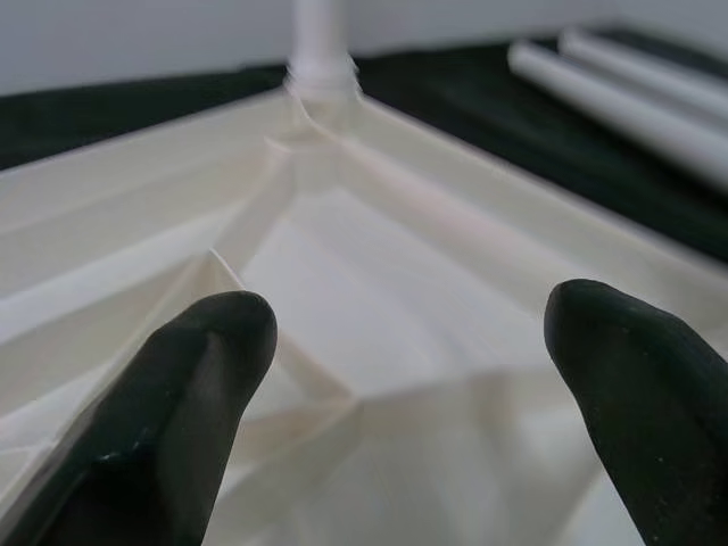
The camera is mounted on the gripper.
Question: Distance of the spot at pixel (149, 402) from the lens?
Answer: ~2.4 in

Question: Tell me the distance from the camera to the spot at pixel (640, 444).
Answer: ~2.8 in

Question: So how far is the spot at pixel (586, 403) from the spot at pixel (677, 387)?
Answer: ~1.0 in

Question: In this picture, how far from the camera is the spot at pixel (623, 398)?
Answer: ~3.0 in

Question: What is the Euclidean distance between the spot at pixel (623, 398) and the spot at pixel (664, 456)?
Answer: ~0.4 in

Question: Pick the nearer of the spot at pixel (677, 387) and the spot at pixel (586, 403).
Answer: the spot at pixel (677, 387)

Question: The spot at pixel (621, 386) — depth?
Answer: ~3.0 in

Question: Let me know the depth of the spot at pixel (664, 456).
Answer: ~2.6 in

